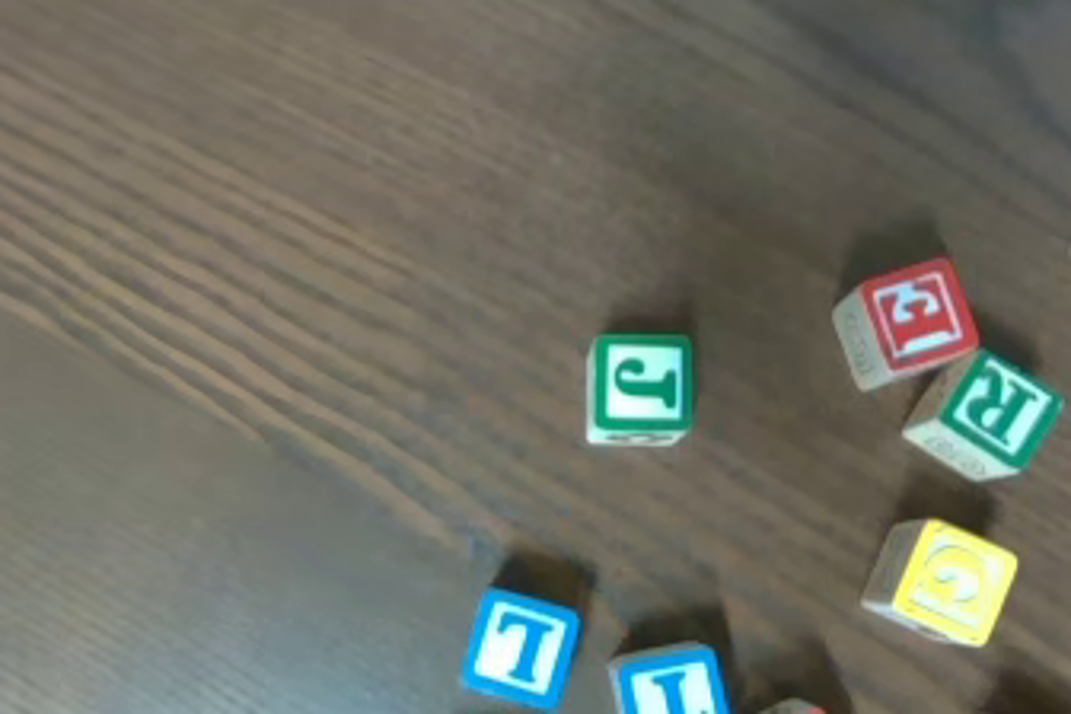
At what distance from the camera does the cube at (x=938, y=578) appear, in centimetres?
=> It's roughly 31.0 centimetres from the lens.
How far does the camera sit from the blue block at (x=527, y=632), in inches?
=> It's 12.3 inches away.
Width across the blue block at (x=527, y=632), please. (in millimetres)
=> Around 30 millimetres, I'd say.
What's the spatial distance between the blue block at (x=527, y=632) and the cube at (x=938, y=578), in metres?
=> Just about 0.125 metres.
